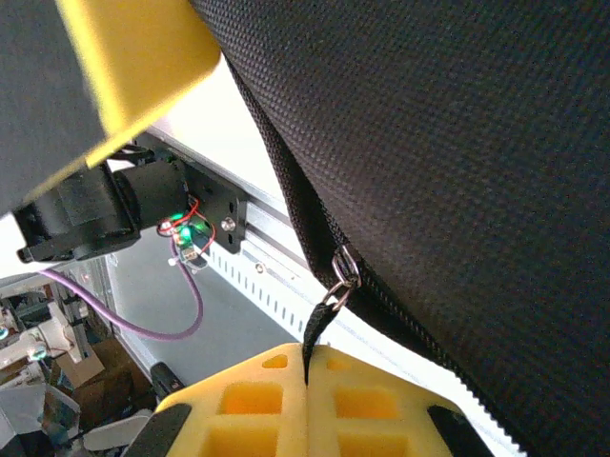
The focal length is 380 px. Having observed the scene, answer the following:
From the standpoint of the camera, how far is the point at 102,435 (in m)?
2.461

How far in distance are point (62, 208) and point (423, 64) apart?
309 mm

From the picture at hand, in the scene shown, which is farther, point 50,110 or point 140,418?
point 140,418

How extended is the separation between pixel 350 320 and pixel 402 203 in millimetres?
244

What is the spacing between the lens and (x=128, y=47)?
0.248 feet

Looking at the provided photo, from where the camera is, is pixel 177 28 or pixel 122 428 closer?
pixel 177 28

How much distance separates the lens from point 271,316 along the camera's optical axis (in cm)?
37.2

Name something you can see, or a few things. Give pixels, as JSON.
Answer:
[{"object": "zipper", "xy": [346, 268]}]

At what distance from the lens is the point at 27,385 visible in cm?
230.0

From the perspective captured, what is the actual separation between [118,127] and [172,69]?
0.019 m

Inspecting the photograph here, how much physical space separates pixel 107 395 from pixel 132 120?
3.303 meters

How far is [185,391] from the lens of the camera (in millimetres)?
68

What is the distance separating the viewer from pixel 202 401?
0.064m

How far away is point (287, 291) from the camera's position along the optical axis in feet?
1.116

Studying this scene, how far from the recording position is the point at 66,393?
253.4 cm

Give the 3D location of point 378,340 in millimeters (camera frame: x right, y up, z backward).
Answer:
(56, -83, -278)

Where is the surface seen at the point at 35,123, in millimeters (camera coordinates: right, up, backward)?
(-53, 21, -73)

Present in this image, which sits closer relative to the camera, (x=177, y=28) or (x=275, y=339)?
(x=177, y=28)
